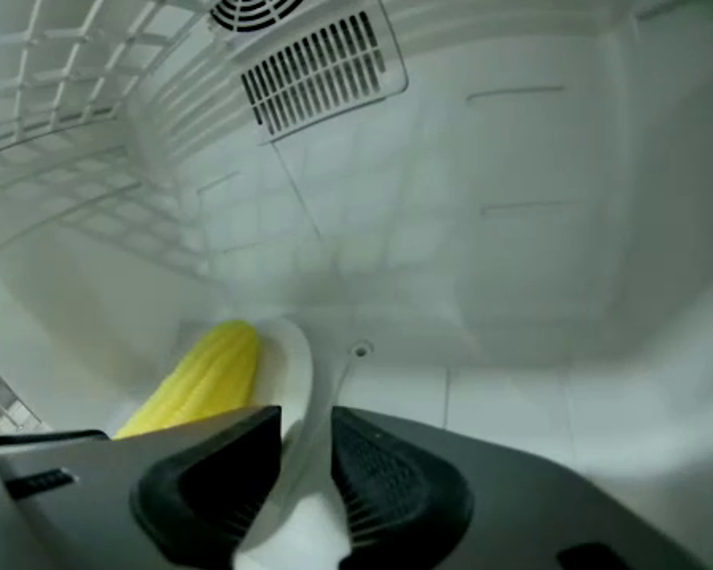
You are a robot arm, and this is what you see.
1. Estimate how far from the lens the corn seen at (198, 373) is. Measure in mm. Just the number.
110
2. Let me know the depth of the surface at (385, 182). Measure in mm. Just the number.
140
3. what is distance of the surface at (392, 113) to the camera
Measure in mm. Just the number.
119
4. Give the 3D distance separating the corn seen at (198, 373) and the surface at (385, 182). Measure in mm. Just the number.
156
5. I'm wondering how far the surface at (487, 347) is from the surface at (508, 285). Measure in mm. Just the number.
41
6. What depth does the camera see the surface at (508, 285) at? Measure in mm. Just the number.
146
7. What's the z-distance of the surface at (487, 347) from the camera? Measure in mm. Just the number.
144
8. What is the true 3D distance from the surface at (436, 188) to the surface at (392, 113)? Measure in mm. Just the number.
48
